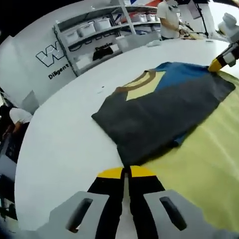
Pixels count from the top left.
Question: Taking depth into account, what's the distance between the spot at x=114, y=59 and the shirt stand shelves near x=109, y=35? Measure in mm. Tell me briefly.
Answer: 2277 millimeters

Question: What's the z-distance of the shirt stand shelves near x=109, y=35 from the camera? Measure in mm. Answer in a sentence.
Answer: The depth is 2164 millimeters.

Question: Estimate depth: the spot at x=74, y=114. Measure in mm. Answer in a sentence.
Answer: Its depth is about 295 millimeters.

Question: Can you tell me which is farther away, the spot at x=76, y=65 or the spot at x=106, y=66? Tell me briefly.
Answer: The spot at x=76, y=65, I'd say.

